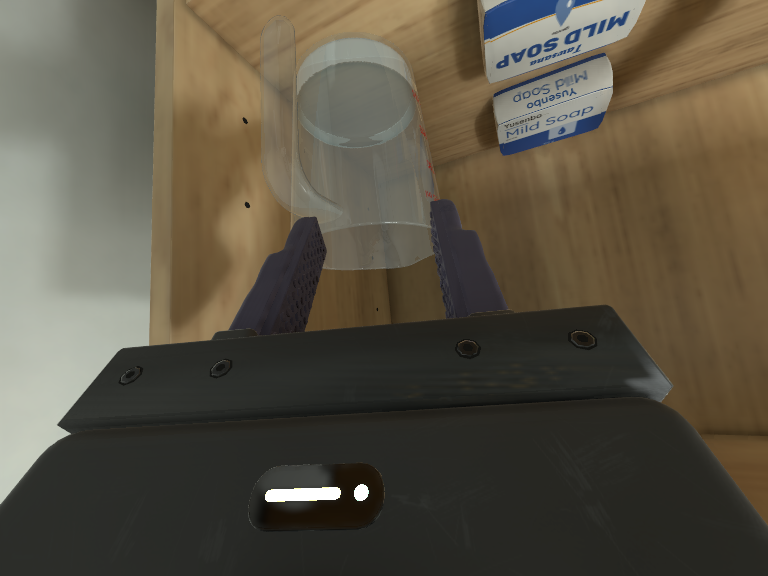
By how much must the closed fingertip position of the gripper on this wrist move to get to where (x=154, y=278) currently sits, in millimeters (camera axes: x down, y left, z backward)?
(24, 118, -17)

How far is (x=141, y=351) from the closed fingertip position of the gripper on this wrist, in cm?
10.3

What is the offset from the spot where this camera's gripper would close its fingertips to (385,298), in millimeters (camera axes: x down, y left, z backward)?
(42, -6, -258)

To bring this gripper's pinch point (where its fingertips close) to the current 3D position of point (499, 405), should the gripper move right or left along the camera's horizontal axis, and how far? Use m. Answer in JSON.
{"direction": "right", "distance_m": 0.023}

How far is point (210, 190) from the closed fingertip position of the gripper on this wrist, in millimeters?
113

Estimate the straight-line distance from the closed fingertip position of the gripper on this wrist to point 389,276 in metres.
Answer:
0.272

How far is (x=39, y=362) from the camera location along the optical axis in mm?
359

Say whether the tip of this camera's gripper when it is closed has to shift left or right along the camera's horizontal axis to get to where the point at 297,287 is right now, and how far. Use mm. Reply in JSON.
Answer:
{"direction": "left", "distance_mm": 27}

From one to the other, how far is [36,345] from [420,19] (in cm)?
51.0

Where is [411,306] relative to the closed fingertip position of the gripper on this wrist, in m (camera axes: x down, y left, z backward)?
(0.053, -0.039, -0.254)

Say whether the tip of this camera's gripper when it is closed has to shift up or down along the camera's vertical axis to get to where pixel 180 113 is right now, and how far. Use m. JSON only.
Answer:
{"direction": "up", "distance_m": 0.071}

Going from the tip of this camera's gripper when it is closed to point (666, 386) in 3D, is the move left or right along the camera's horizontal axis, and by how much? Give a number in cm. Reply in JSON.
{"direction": "right", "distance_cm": 4.8}

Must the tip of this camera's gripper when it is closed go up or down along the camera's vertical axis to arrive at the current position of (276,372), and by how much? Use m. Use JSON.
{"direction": "down", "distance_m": 0.046}

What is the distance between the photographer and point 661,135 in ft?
1.027

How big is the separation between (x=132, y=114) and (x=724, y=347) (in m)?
0.794

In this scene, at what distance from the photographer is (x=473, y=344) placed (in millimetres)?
60

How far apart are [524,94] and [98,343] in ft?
1.862

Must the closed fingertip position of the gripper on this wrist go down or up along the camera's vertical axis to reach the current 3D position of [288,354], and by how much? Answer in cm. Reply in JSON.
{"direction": "down", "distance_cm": 4.3}

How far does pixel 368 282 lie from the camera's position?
0.369 metres

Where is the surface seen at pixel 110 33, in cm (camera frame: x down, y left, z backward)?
(-38.7, 41.6, -47.9)
